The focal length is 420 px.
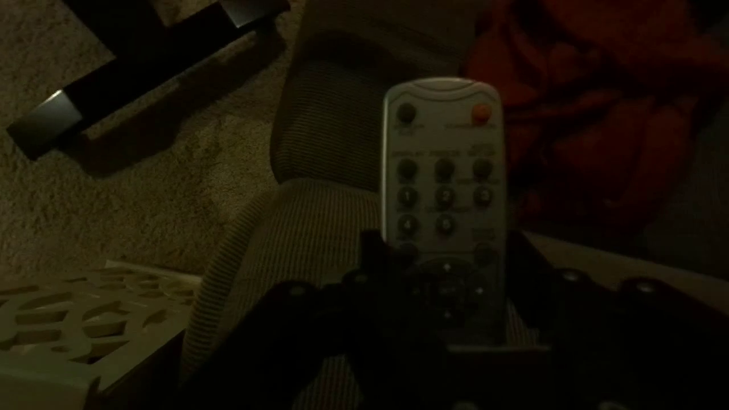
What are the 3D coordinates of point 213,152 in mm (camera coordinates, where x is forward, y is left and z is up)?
(1000, 367, 130)

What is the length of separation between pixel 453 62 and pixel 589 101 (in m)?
0.21

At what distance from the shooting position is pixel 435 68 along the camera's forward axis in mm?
649

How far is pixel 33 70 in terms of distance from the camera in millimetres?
962

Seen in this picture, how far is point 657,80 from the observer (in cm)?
53.8

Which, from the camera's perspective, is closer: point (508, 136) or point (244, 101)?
point (508, 136)

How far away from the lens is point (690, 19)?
1.729 feet

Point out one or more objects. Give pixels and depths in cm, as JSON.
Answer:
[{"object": "grey remote control", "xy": [444, 154], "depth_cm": 15.7}]

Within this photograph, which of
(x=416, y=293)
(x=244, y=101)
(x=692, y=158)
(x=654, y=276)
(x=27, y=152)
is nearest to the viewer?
(x=416, y=293)

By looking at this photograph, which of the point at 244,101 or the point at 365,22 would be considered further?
the point at 244,101

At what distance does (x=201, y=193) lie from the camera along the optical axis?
38.92 inches

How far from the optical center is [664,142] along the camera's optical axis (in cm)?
55.6

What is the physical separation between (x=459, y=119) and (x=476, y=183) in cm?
2.5

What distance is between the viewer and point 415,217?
0.15 m

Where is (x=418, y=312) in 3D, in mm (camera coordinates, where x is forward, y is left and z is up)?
(100, -12, -25)

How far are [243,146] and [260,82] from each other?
16.2cm

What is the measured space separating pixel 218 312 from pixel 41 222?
81.8 cm

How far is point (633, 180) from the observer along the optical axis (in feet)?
1.91
